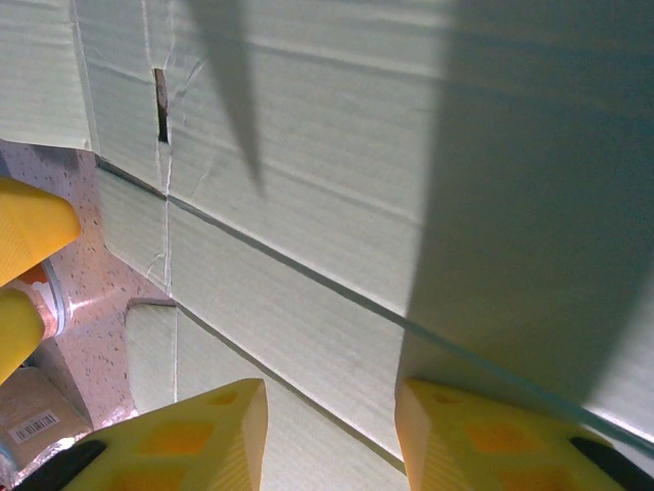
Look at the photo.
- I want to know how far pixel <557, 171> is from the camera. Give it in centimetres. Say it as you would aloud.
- Six centimetres
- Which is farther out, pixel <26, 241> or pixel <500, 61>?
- Pixel <26, 241>
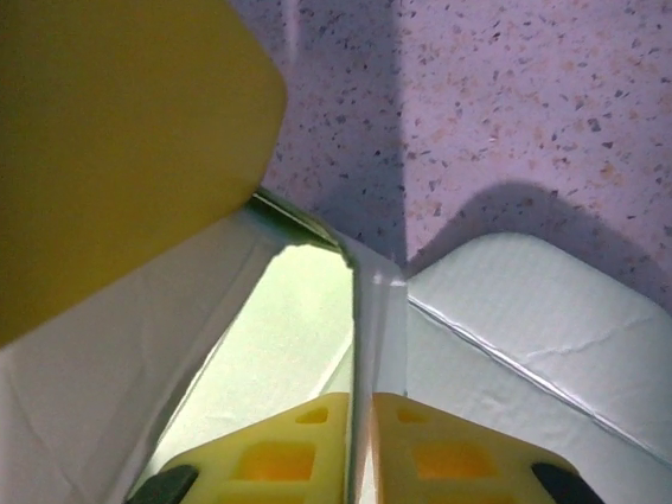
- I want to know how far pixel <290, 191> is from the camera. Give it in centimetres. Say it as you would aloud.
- Seventeen centimetres
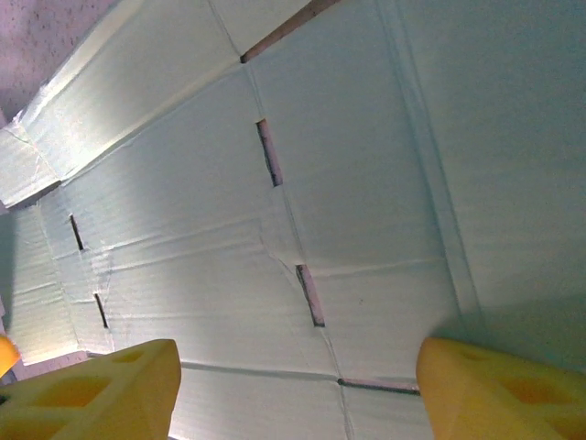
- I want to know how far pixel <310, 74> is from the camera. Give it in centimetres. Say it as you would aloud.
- Nine centimetres
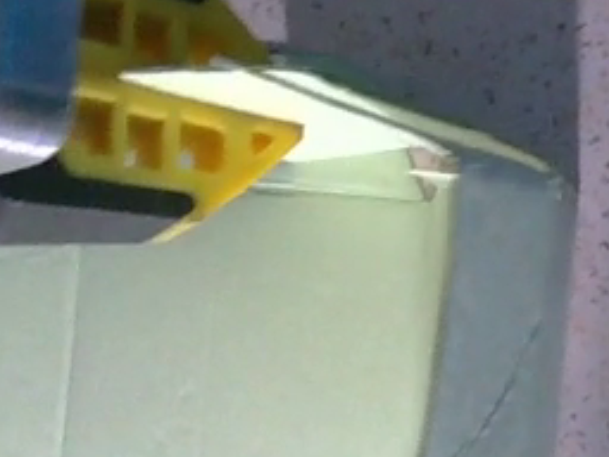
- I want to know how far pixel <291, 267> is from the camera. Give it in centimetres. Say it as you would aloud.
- Twenty-seven centimetres
